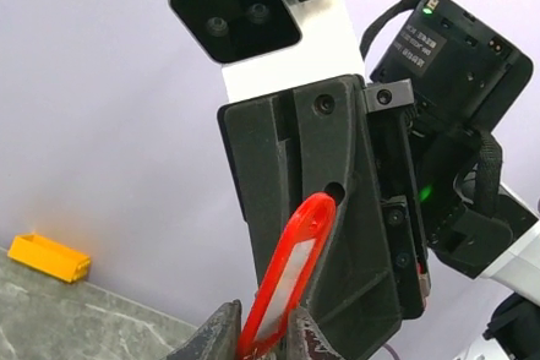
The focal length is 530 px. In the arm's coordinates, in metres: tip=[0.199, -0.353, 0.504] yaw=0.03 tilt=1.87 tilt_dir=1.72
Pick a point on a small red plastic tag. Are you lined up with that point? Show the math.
Small red plastic tag: pixel (258, 342)
Going straight down, the gripper lands at: (263, 315)
Offset right in the image ~ 0.000 m
Offset up in the image ~ -0.007 m
Image right, in the arm's axes = (cos(yaw), sin(yaw)) = (cos(0.03), sin(0.03)) = (1.000, 0.030)
Image up, in the arm's axes = (-sin(yaw), cos(yaw)) = (-0.030, 1.000)
Move = offset right * image right + offset up * image up = 0.000 * (1.000, 0.030) + (-0.007) * (-0.030, 1.000) = (0.000, -0.007) m
Target = tip + move = (0.199, -0.353) + (0.000, -0.007) = (0.199, -0.360) m
Distance to move = sqrt(0.000**2 + (-0.007)**2) = 0.007 m
Lined up (within 0.02 m)? 0.007 < 0.02, so yes
